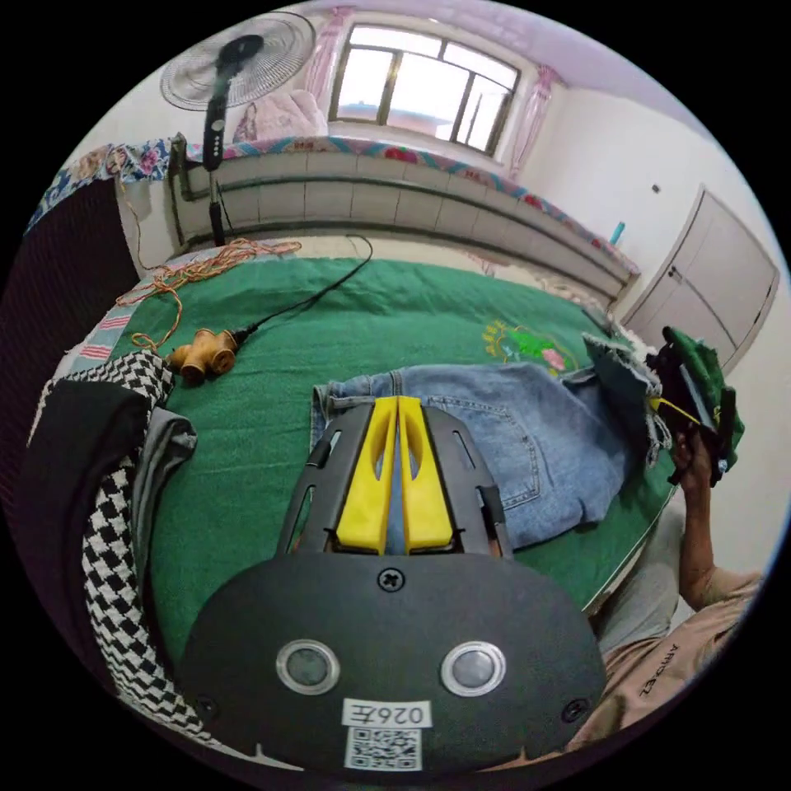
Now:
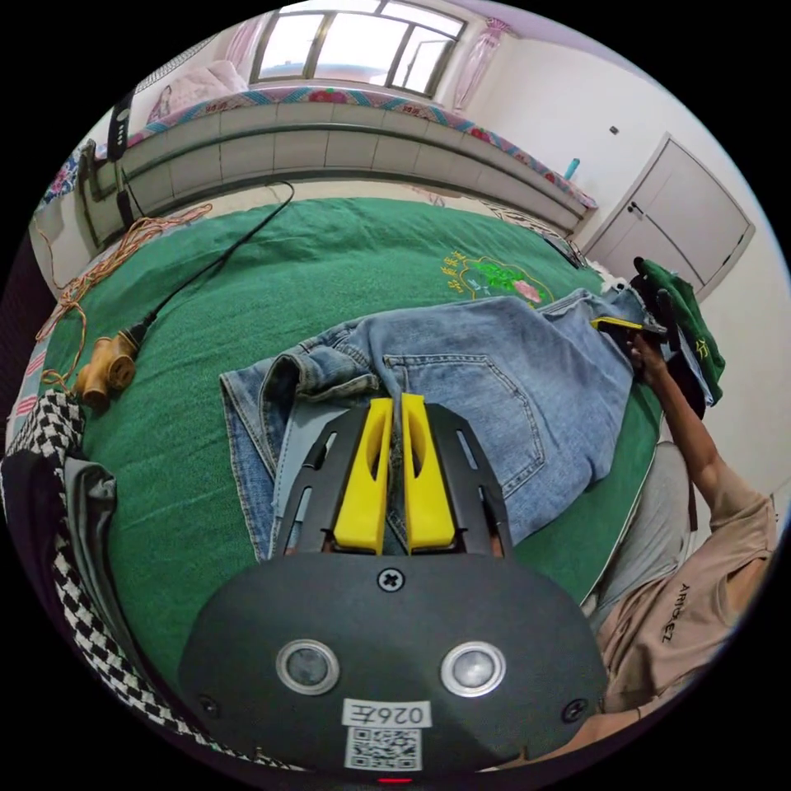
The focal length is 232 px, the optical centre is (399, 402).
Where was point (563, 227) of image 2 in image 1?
[607, 293]
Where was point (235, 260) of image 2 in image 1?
[324, 302]
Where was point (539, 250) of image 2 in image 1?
[573, 321]
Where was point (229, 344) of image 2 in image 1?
[319, 366]
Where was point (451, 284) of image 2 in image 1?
[488, 349]
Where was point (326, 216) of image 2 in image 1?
[397, 278]
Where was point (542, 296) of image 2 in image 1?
[567, 364]
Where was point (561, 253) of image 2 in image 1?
[596, 323]
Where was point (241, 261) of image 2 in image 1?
[329, 304]
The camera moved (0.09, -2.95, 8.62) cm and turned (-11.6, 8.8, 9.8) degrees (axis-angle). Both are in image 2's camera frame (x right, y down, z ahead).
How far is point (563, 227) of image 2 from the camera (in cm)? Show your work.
In image 1: (607, 293)
Lens distortion: too large to triangulate
Estimated depth: about 153.7 cm
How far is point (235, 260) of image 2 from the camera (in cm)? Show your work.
In image 1: (324, 302)
Lens distortion: too large to triangulate
Estimated depth: about 24.9 cm
